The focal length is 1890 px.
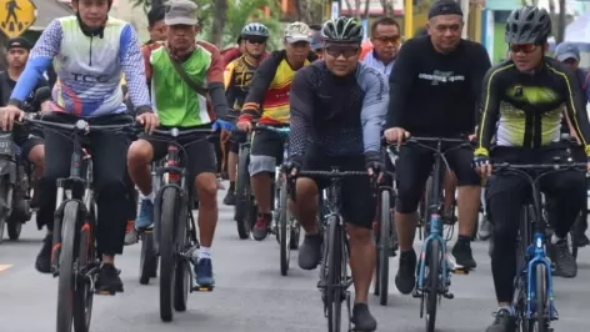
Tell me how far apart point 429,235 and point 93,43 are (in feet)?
7.00

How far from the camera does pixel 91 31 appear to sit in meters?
10.0

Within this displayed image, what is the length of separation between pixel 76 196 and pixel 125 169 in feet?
1.72

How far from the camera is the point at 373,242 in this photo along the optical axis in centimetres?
990

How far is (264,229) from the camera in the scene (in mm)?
15342

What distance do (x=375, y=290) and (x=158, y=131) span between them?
212 centimetres

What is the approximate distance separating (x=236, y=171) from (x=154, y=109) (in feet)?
20.2

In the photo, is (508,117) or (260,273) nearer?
(508,117)

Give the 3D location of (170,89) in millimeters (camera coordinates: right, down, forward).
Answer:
(-752, -465, 11438)

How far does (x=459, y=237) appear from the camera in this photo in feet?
40.9

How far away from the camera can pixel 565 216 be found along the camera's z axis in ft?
32.9

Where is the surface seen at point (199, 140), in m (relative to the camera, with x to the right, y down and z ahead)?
(-0.55, -0.15, 10.98)

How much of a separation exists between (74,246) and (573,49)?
26.2 ft

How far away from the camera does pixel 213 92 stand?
11285 millimetres

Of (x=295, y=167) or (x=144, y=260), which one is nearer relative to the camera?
(x=295, y=167)

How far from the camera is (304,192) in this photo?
32.4ft

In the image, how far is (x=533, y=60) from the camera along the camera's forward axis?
383 inches

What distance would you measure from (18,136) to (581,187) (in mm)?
7396

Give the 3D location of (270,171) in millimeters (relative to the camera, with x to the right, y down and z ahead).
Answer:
(-189, 44, 14686)

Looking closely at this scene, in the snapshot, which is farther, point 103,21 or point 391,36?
point 391,36

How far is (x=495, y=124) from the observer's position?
976cm
